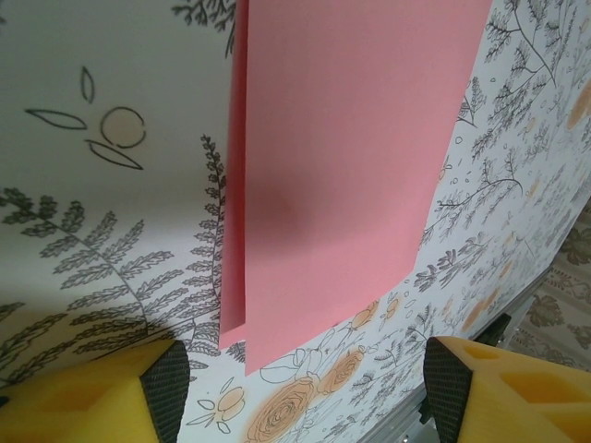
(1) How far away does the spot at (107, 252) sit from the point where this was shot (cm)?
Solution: ~7.0 cm
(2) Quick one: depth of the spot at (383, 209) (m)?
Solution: ~0.130 m
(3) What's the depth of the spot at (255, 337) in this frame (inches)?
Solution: ~4.6 in
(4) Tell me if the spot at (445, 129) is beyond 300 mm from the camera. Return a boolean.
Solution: false
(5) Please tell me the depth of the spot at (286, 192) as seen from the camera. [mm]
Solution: ~93 mm
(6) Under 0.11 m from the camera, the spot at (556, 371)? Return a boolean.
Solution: true
